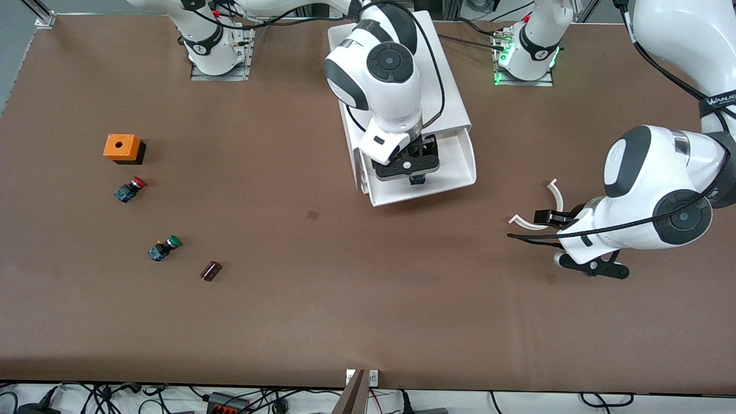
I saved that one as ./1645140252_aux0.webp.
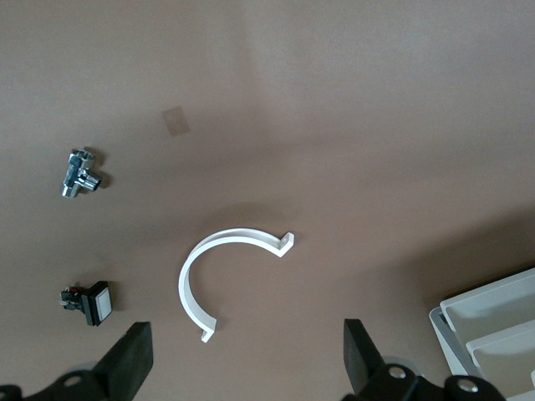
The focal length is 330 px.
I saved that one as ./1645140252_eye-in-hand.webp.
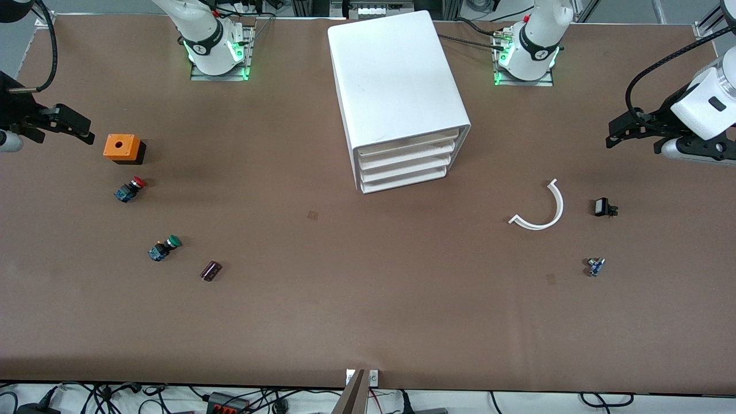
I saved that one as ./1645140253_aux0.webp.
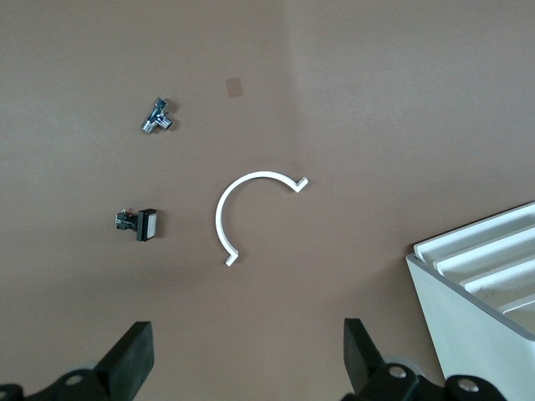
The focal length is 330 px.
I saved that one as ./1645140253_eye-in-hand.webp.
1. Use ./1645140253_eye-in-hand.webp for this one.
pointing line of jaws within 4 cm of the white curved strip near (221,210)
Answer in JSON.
{"answer": false}
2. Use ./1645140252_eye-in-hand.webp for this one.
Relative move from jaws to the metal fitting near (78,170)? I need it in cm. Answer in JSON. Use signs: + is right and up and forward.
{"right_cm": -21.2, "up_cm": 8.2, "forward_cm": 21.5}
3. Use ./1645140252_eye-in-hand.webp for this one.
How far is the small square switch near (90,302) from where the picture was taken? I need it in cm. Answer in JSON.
{"answer_cm": 41.7}
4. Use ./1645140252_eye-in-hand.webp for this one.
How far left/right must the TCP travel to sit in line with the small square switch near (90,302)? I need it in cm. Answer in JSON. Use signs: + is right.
{"right_cm": -22.3}
